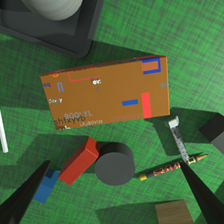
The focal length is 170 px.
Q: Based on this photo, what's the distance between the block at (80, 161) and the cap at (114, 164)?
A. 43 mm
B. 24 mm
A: A
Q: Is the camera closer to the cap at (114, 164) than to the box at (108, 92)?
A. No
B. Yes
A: A
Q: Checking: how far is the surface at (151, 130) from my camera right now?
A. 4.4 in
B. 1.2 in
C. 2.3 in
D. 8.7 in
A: D
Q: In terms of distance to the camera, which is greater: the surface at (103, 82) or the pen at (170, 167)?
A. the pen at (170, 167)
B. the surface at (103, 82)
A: A
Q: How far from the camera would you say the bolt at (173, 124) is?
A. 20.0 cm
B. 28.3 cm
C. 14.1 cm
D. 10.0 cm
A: A
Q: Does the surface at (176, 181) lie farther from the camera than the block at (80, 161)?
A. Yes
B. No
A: A
